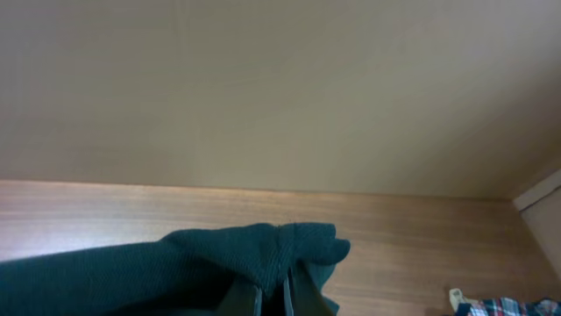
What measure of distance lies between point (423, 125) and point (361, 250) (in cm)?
29.2

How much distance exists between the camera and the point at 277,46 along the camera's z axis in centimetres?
41.4

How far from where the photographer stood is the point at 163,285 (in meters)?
0.108

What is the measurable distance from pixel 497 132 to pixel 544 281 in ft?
1.108

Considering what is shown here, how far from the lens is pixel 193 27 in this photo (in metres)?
0.397

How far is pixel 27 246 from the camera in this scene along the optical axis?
60.4cm

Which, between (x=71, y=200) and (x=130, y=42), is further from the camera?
(x=71, y=200)

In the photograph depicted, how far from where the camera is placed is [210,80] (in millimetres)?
465

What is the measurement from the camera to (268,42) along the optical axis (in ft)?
1.348

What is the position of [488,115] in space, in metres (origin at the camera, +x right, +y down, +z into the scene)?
(0.377, -0.074, 0.503)

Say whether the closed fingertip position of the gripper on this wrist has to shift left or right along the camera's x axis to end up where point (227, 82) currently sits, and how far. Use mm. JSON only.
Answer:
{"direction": "left", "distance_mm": 83}

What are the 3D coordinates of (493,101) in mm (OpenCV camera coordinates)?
(368, -95, 479)

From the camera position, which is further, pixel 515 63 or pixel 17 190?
pixel 17 190

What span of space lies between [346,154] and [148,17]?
428 mm

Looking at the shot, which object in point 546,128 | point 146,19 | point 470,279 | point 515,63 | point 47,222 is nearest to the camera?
point 146,19

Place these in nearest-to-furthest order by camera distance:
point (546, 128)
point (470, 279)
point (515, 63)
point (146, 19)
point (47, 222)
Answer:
point (146, 19)
point (515, 63)
point (546, 128)
point (470, 279)
point (47, 222)

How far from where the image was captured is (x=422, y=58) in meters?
0.423

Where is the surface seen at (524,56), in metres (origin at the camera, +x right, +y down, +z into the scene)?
(0.364, -0.148, 0.415)

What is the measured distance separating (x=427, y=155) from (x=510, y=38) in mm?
258

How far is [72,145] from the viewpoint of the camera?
604 mm

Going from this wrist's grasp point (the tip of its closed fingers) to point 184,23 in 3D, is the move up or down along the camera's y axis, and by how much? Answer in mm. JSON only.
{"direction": "up", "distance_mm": 220}

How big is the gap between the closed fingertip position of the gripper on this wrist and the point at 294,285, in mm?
29

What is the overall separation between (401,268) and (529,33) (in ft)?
1.512

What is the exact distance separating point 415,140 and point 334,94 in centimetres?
20.6

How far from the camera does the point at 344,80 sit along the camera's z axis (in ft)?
1.498

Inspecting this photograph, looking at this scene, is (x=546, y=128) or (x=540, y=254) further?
(x=540, y=254)

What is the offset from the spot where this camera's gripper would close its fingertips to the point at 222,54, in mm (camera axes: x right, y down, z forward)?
(-84, -189, 334)
